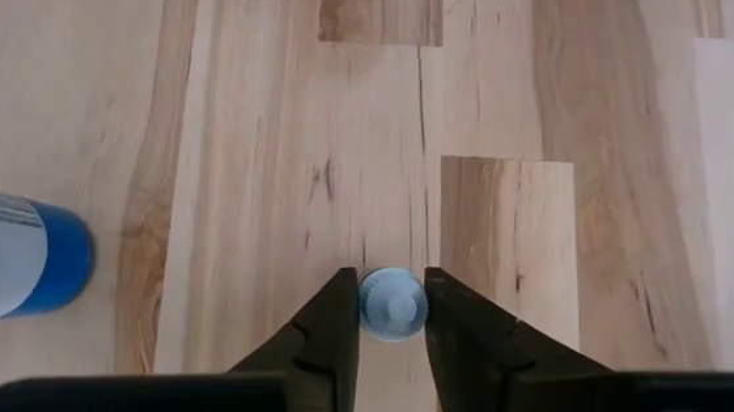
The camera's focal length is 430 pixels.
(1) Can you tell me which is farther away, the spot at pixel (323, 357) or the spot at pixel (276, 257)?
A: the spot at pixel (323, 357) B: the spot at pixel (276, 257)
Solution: B
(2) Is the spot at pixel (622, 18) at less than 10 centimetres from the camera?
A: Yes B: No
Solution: B
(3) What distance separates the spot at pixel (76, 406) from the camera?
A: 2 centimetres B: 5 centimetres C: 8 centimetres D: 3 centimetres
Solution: D
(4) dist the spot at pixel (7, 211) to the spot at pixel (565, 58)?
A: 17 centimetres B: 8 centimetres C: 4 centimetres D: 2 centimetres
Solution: A
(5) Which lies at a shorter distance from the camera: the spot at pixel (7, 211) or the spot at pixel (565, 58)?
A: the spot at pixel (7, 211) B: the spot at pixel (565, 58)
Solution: A
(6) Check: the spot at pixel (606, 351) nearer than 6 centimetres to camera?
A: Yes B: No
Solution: B
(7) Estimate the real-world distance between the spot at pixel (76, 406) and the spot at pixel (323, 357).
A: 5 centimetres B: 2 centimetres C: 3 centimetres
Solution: C
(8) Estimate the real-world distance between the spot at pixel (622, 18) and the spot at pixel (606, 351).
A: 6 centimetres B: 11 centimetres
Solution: B
